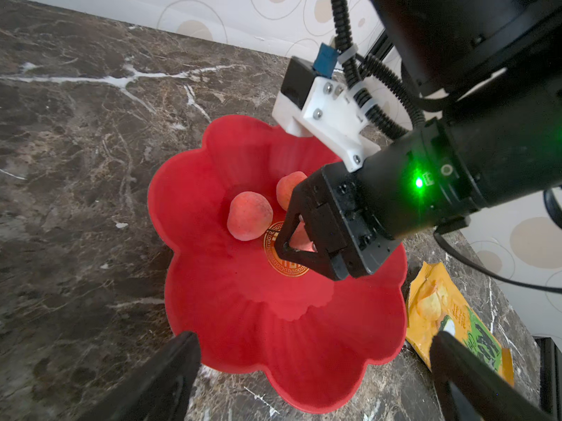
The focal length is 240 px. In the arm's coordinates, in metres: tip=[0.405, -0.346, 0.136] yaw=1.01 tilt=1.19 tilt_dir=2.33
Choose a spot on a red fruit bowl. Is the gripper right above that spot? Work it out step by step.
Red fruit bowl: pixel (271, 318)
Going straight down, the gripper lands at: (253, 362)
Error right in the image ≈ 0.027 m
Error up in the image ≈ 0.037 m
Image right, in the arm's axes = (cos(yaw), sin(yaw)) = (cos(1.01), sin(1.01)) = (0.532, 0.847)
Image up, in the arm's axes = (-sin(yaw), cos(yaw)) = (-0.847, 0.532)
Move = error right * image right + error up * image up = 0.027 * (0.532, 0.847) + 0.037 * (-0.847, 0.532) = (-0.017, 0.043) m
Target = tip + move = (0.405, -0.346) + (-0.017, 0.043) = (0.388, -0.303) m
Distance to move = sqrt((-0.017)^2 + 0.043^2) = 0.046 m
Lined up (within 0.02 m)? 0.046 >= 0.02, so no
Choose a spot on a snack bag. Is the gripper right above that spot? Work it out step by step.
Snack bag: pixel (440, 310)
Going straight down, the gripper lands at: (253, 362)
Error right in the image ≈ 0.255 m
Error up in the image ≈ 0.070 m
Image right, in the arm's axes = (cos(yaw), sin(yaw)) = (cos(1.01), sin(1.01)) = (0.532, 0.847)
Image up, in the arm's axes = (-sin(yaw), cos(yaw)) = (-0.847, 0.532)
Move = error right * image right + error up * image up = 0.255 * (0.532, 0.847) + 0.070 * (-0.847, 0.532) = (0.076, 0.253) m
Target = tip + move = (0.405, -0.346) + (0.076, 0.253) = (0.481, -0.093) m
Distance to move = sqrt(0.076^2 + 0.253^2) = 0.264 m
Lined up (within 0.02 m)? 0.264 >= 0.02, so no
